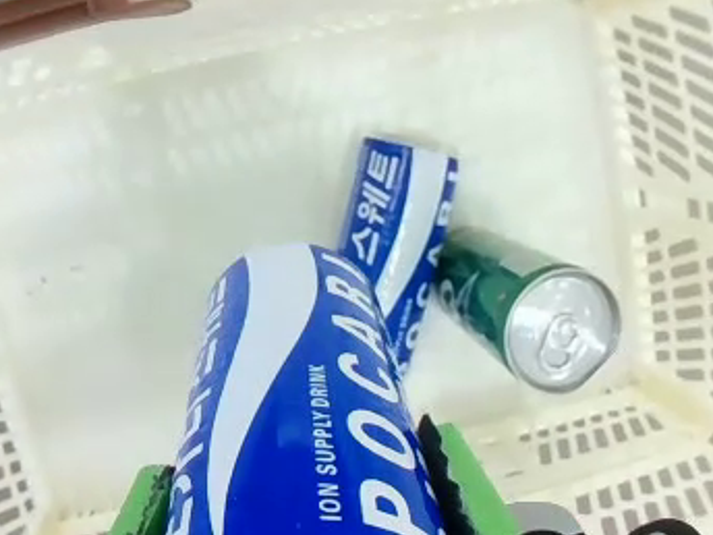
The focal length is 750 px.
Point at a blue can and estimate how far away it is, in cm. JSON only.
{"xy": [403, 198], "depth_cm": 34.8}
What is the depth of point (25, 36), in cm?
19.5
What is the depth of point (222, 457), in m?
0.12
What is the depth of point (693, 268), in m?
0.33
